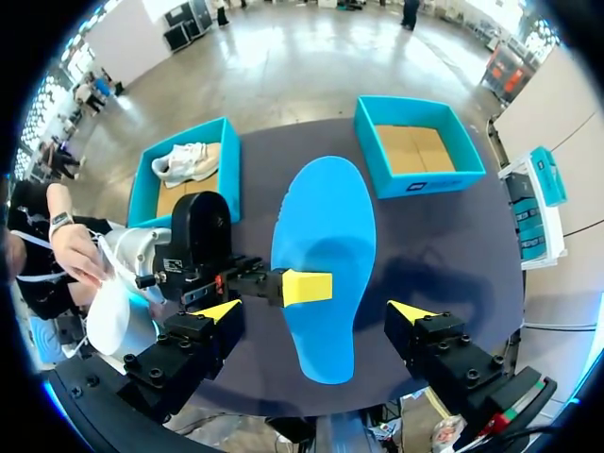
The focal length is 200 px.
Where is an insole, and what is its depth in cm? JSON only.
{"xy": [326, 256], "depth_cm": 16.0}
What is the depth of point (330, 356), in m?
0.17
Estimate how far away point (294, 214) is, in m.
0.16
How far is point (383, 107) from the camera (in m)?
0.53
